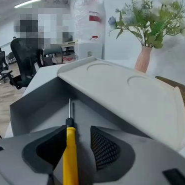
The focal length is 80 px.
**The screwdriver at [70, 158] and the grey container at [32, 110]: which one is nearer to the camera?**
The screwdriver

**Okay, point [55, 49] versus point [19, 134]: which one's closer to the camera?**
Point [19, 134]

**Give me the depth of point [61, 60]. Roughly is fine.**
Approximately 148 centimetres

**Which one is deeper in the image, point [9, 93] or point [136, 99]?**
Point [9, 93]

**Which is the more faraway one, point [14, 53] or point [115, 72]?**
Point [14, 53]

